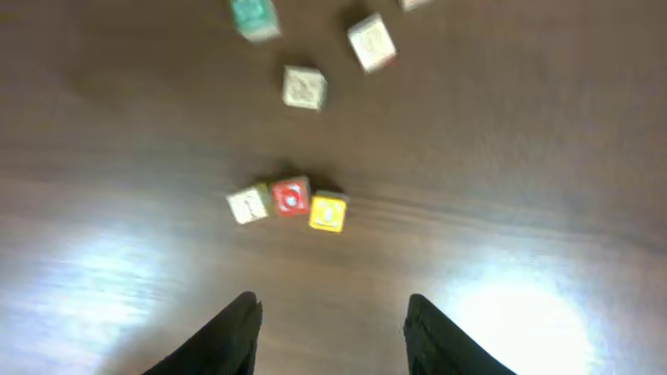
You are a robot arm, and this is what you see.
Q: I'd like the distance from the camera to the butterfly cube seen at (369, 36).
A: roughly 27.5 cm
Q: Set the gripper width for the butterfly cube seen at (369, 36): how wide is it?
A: roughly 2.9 cm
